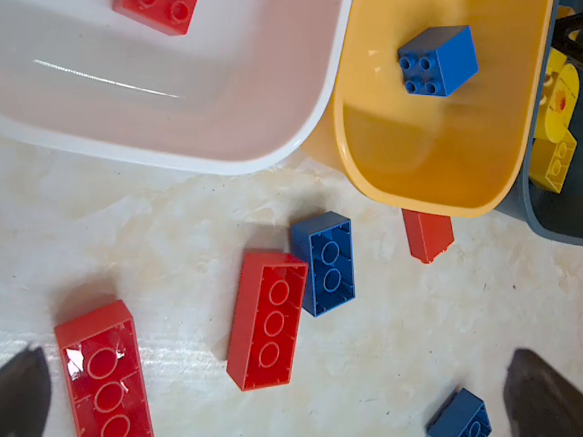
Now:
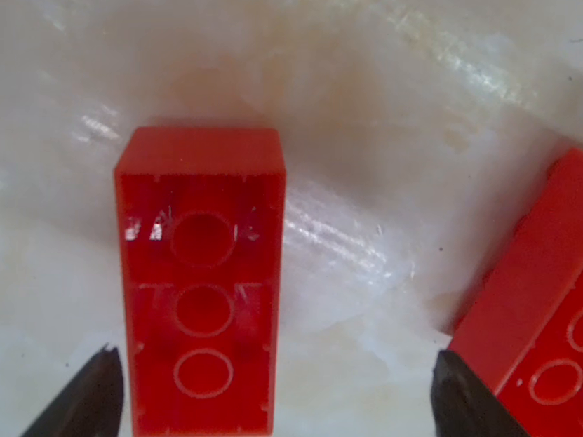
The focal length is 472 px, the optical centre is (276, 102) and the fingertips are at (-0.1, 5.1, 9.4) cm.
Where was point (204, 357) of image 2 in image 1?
[114, 421]
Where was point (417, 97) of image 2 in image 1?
[179, 258]
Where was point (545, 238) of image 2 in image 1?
[245, 294]
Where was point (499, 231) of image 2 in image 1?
[232, 299]
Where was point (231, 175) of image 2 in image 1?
[109, 327]
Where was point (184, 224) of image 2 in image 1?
[93, 359]
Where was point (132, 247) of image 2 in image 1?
[72, 382]
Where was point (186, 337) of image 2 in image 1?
[103, 414]
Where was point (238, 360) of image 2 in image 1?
[131, 414]
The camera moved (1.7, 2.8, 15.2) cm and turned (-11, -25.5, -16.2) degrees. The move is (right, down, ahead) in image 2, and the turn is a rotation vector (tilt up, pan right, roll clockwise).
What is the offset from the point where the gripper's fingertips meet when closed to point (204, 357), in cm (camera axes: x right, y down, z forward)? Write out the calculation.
Match in image 1: (114, 421)
Lens distortion: small, but non-square pixels can throw off triangulation
Estimated depth ≈ 10.4 cm
Right of the camera ≈ -1.6 cm
Down from the camera ≈ 5.3 cm
Offset = (right, down, depth) - fingertips = (-1.6, 5.3, 10.4) - (-0.1, 5.1, 9.4) = (-1.5, 0.2, 1.0) cm
Between the fingers? maybe
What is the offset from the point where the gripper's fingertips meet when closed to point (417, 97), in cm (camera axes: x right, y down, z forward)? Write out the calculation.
Match in image 1: (179, 258)
Lens distortion: small, but non-square pixels can throw off triangulation
Estimated depth ≈ 11.0 cm
Right of the camera = (x - centre x) · depth / focal length = (417 - 276) · 11.0 / 472 = 3.3 cm
Down from the camera = (y - centre y) · depth / focal length = (97 - 102) · 11.0 / 472 = -0.1 cm
Offset = (right, down, depth) - fingertips = (3.3, -0.1, 11.0) - (-0.1, 5.1, 9.4) = (3.4, -5.2, 1.6) cm
Between the fingers? no
